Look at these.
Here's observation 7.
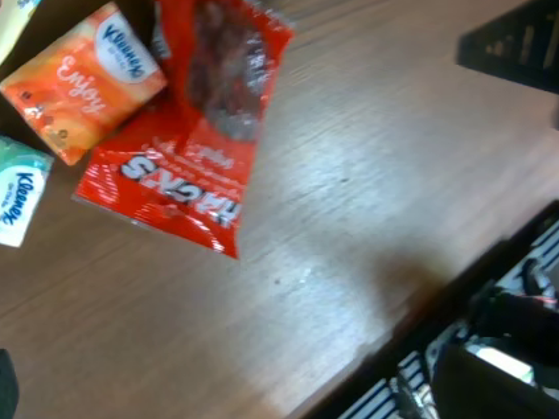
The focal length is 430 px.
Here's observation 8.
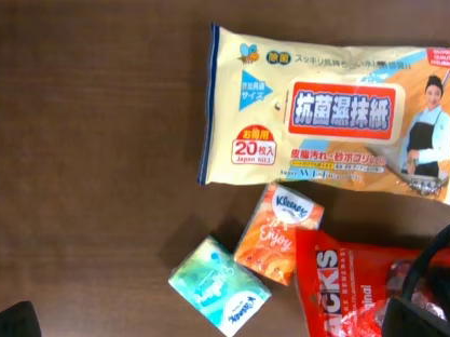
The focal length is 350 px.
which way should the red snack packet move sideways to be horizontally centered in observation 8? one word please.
left
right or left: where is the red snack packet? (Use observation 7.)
left
